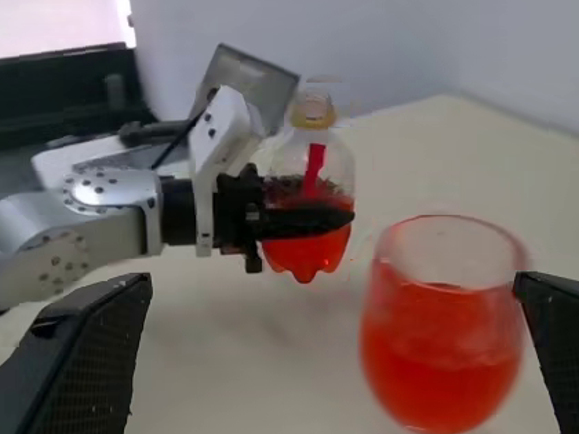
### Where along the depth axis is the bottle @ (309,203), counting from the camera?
0.384 m

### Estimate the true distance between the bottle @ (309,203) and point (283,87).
0.550 m

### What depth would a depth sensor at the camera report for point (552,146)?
0.763 m

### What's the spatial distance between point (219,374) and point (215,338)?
0.038 m

